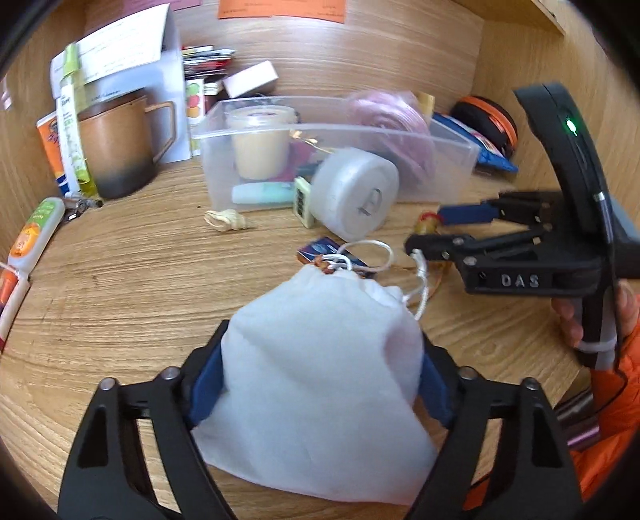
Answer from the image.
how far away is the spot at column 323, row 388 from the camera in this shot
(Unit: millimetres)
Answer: 74
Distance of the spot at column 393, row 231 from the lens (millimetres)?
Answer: 199
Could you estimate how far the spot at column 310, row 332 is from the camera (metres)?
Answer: 0.089
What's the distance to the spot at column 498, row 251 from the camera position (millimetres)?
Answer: 108
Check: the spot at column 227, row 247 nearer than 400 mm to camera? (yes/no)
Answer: yes
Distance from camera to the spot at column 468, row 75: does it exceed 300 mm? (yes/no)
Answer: yes
